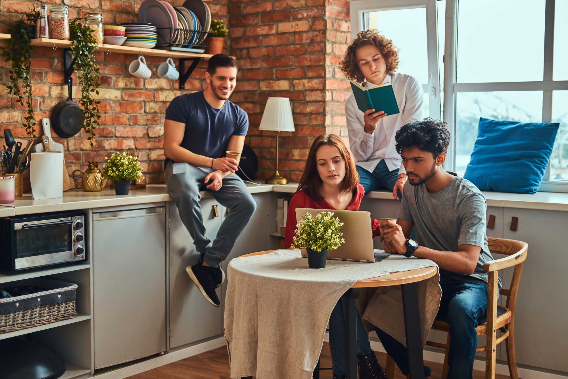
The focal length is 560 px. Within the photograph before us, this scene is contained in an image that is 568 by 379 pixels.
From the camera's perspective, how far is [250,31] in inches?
154

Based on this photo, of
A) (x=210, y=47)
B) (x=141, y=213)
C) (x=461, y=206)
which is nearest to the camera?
(x=461, y=206)

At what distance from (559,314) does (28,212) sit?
2.52 m

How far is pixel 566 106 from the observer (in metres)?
3.14

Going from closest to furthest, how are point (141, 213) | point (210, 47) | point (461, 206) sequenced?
point (461, 206), point (141, 213), point (210, 47)

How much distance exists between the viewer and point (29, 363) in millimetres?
2504

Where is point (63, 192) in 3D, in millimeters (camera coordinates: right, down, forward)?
(-1170, 14, 2971)

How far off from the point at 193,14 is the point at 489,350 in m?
2.50

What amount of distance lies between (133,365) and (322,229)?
1.55 meters

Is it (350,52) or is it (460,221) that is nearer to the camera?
(460,221)

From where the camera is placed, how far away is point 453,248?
95.0 inches

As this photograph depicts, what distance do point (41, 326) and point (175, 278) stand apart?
741 millimetres

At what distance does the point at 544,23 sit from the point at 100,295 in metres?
2.80

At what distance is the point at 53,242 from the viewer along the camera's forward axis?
2547 mm

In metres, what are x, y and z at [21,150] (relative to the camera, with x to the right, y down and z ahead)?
(-1.37, -0.20, 2.93)

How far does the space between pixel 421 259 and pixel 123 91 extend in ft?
6.95

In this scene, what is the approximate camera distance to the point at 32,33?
286cm

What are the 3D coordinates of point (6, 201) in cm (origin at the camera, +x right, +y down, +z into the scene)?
(-125, 5, 253)

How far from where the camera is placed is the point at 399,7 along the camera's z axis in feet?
11.5

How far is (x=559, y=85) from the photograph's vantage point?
313cm

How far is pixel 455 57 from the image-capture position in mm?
3430

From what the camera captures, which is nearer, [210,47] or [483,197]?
[483,197]

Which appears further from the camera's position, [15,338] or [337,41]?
[337,41]
